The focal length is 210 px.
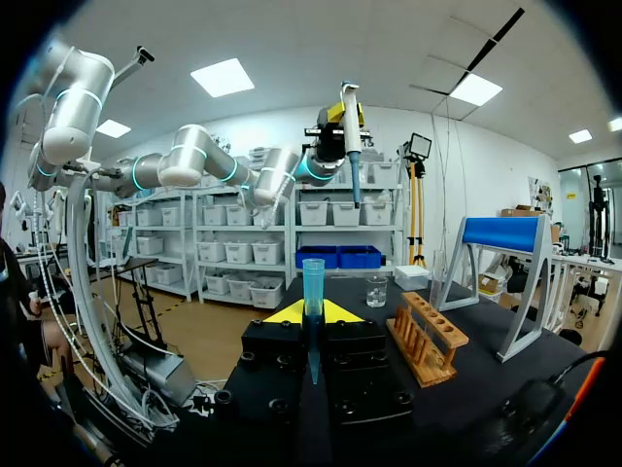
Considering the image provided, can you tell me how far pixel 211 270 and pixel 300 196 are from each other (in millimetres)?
1577

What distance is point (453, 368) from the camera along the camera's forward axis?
0.238 metres

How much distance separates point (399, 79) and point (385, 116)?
714 mm

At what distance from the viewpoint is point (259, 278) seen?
2.284 meters

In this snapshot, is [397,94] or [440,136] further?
[440,136]

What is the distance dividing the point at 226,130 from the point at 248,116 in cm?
38.9

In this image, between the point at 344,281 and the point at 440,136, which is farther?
the point at 440,136

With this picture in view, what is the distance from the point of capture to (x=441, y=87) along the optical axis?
67.60 inches

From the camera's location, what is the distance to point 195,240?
2.138 metres

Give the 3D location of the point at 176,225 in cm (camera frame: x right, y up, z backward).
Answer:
(-176.0, 2.8, -216.9)

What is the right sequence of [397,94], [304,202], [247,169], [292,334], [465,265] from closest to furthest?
[292,334] → [247,169] → [304,202] → [397,94] → [465,265]

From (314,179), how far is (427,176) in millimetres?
2485

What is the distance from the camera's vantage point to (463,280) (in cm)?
226.2

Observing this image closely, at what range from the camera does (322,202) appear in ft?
6.415

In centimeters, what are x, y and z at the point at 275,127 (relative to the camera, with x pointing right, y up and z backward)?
(-55.5, 138.3, -258.1)

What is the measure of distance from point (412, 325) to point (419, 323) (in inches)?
6.07

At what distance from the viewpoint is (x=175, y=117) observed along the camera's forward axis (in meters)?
2.318

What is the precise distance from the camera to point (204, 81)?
162.7cm

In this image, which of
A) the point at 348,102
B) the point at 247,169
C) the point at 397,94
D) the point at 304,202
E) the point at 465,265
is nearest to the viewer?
the point at 348,102

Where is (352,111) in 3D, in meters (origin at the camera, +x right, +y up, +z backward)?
(0.059, 0.187, -0.289)

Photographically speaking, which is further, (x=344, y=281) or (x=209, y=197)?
(x=209, y=197)

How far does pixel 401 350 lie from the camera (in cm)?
32.4

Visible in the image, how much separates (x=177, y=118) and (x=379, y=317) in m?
3.594
